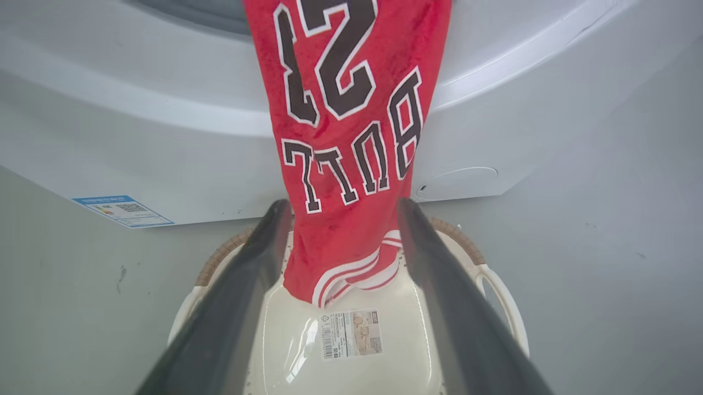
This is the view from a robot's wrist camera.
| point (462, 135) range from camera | 27.4 centimeters |
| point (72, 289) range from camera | 40.4 centimeters |
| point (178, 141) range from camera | 24.2 centimeters |
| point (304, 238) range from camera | 25.8 centimeters |
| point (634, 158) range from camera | 55.6 centimeters |
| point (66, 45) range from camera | 17.0 centimeters |
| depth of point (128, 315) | 39.1 centimeters |
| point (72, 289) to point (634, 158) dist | 108.6 centimeters |
